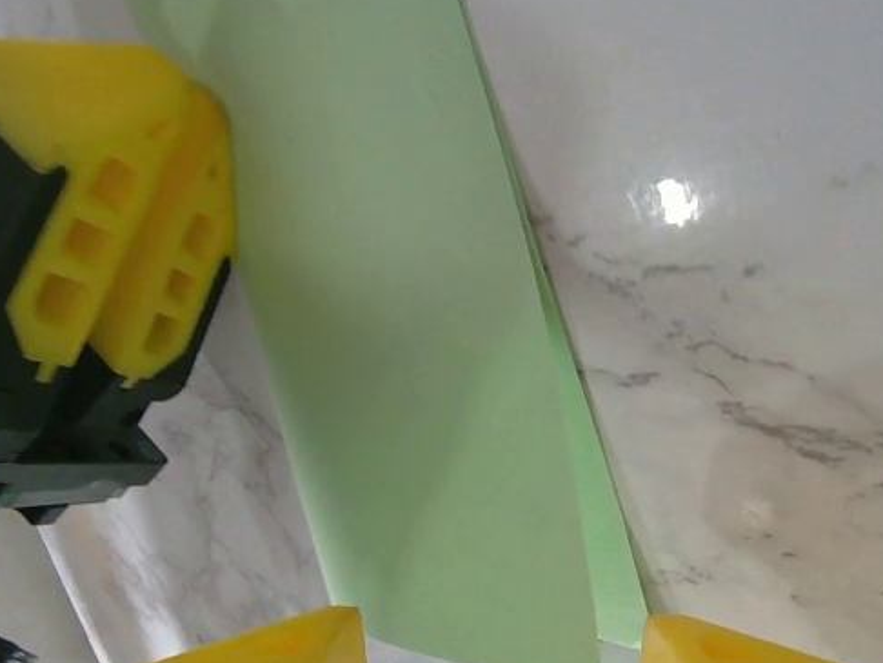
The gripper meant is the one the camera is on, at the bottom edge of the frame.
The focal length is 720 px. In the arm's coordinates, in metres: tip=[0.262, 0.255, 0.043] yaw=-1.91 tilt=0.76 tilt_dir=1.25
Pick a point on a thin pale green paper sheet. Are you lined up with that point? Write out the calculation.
Thin pale green paper sheet: at (447, 451)
Where the gripper would land if lowered straight down: (644, 535)
Offset right in the picture ≈ -0.045 m
Offset up in the picture ≈ -0.003 m
Picture right, in the arm's axes = (cos(yaw), sin(yaw)) = (cos(-1.91), sin(-1.91)) = (-0.333, -0.943)
Picture up, in the arm's axes = (-sin(yaw), cos(yaw)) = (0.943, -0.333)
Move = offset right * picture right + offset up * picture up = -0.045 * (-0.333, -0.943) + (-0.003) * (0.943, -0.333) = (0.012, 0.043) m
Target = tip + move = (0.262, 0.255) + (0.012, 0.043) = (0.274, 0.298) m
Length of the move = sqrt(0.012^2 + 0.043^2) = 0.045 m
Lined up (within 0.02 m)? 0.045 >= 0.02, so no
